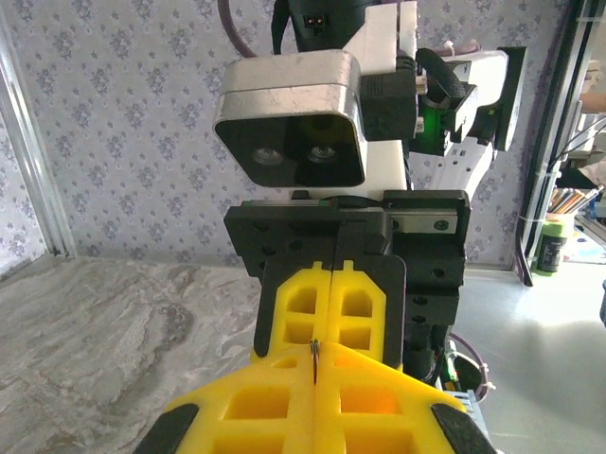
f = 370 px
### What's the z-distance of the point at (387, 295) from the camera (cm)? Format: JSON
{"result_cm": 12.5}

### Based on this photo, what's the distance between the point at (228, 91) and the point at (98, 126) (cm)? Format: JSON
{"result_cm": 78.7}

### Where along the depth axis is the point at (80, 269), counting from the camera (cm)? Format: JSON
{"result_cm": 76.1}

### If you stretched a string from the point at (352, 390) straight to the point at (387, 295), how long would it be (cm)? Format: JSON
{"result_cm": 5.8}

